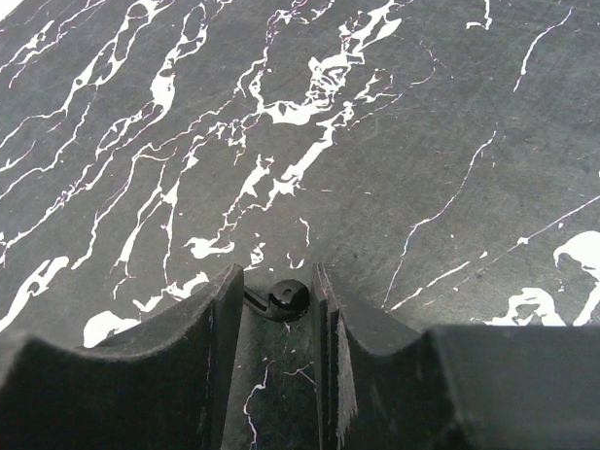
What's the depth to the small dark earbud at pixel (288,299)? Answer in a sentence.
Measured from the camera, the small dark earbud at pixel (288,299) is 14.8 centimeters away.
Let me check the distance from point (147,131) to point (254,257). Tell me briefly.
From point (147,131) to point (254,257) it is 10.0 centimeters.
Is the black marbled table at pixel (442,136) out past 10 centimeters from the camera? Answer yes or no.
yes
Camera distance of point (343,119)? Tell me briefly.
The depth of point (343,119) is 18.2 centimeters.
At what distance from the camera does point (23,253) appear? Tell me briefly.
The scene depth at point (23,253) is 19.4 centimeters.
